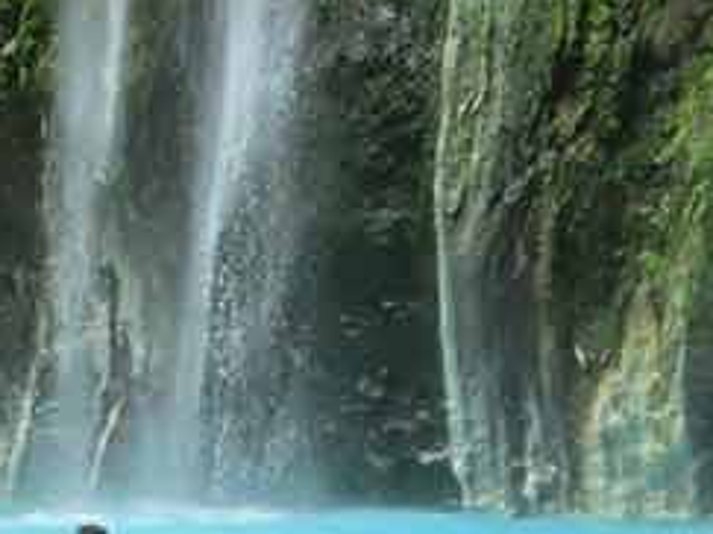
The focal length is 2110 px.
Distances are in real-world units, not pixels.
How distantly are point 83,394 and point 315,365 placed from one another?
2.60 m

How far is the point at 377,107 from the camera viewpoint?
2350 centimetres

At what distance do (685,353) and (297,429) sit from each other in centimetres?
494

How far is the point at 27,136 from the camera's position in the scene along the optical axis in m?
24.5

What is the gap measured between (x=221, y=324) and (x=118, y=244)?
148cm

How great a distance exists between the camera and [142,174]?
2417 centimetres

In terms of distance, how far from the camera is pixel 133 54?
953 inches

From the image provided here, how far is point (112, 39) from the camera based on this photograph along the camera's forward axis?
961 inches

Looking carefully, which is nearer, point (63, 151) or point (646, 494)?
point (646, 494)

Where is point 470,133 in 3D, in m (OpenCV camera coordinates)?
(1.23, -1.43, 22.58)

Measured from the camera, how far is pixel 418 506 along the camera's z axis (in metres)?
23.1

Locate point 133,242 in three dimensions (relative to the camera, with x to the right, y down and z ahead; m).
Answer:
(-2.49, -0.27, 24.04)

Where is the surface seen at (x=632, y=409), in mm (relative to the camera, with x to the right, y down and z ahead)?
(2778, 1433, 21092)

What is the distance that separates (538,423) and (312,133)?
169 inches

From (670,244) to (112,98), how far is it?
22.4ft

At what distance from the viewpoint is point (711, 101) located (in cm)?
2137

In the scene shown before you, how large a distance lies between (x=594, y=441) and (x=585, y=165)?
2.92 m

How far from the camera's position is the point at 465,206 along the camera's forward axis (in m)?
22.5

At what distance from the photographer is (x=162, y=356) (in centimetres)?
2377
